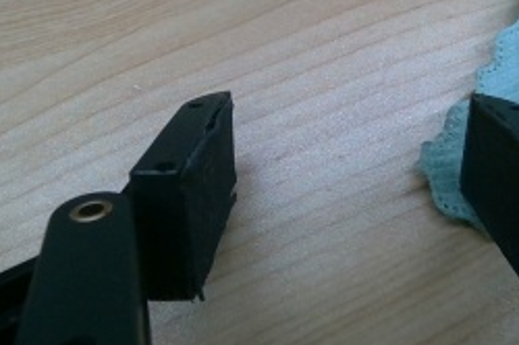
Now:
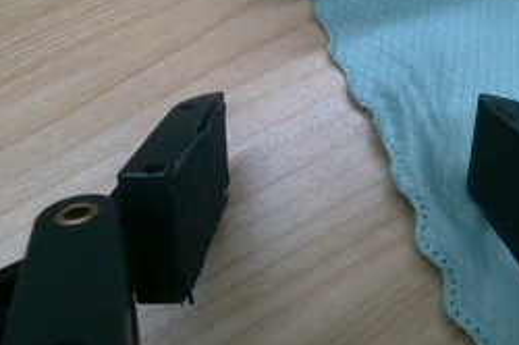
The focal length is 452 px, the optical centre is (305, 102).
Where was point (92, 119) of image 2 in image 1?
[258, 32]
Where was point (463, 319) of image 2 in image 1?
out of view
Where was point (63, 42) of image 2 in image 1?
out of view
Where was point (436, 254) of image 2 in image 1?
out of view
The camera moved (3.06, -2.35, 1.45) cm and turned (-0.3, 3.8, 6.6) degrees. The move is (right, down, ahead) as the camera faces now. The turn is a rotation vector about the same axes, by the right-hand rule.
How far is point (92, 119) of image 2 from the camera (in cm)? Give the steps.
In image 1: (258, 32)
Lens distortion: small
Without the rotation = (258, 32) rotated by (0.3, -3.8, -6.6) degrees = (219, 37)
Disparity in x = 219 − 92 = 127 px
Pixels from centre = 219 − 305 = -86 px
Depth = (focal length × move right − pixels from centre × move ahead) ÷ disparity = (452 × 3.06 − (-86) × 1.45) ÷ 127 = (1383.12 − (-124.7)) ÷ 127 = 1507.82 ÷ 127 = 11.9 cm
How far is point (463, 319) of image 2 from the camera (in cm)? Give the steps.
In image 1: out of view, so can't triangulate
Depth by eye ≈ 9.3 cm
